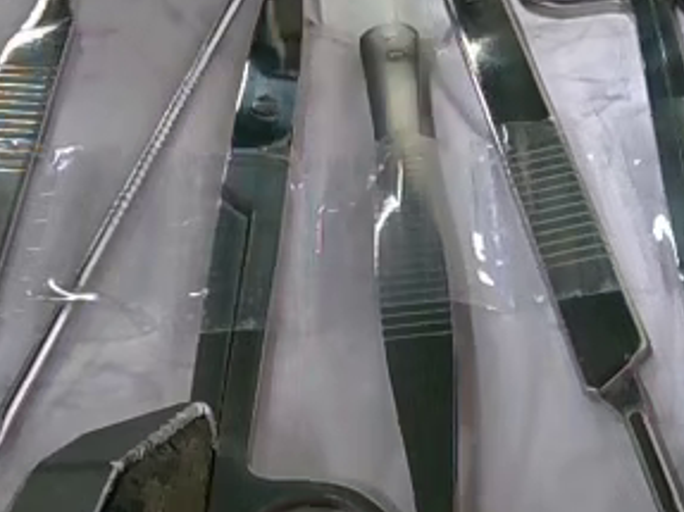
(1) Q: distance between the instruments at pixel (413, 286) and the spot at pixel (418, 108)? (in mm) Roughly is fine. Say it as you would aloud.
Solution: thirty-three millimetres
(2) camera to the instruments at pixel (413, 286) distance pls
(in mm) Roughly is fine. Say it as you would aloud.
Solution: one hundred sixteen millimetres
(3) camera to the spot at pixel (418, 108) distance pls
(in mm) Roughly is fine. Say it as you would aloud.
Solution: one hundred thirty-eight millimetres
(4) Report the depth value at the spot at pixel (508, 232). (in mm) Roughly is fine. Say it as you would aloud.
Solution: one hundred twenty millimetres
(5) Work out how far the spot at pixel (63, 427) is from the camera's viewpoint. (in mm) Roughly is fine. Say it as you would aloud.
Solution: one hundred five millimetres
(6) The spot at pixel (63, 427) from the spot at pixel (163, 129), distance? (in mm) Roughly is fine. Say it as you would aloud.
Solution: forty-nine millimetres
